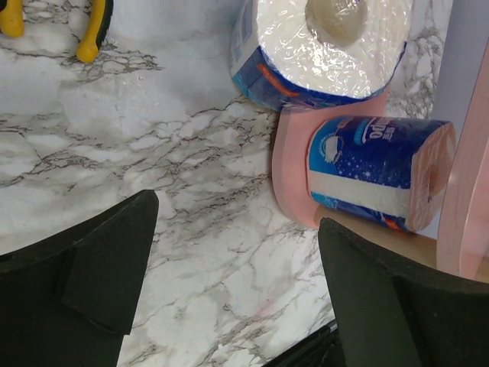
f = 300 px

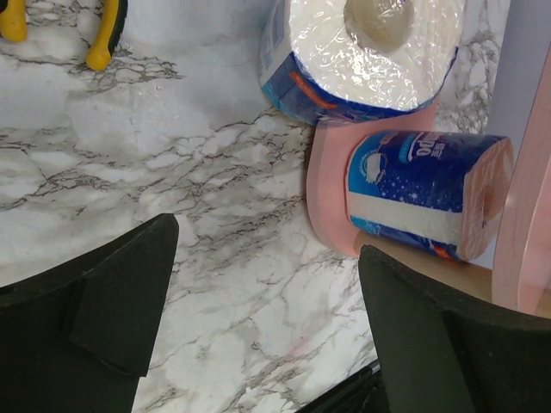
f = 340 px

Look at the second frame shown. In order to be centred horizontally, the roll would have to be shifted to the left.
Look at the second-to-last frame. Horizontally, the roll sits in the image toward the right.
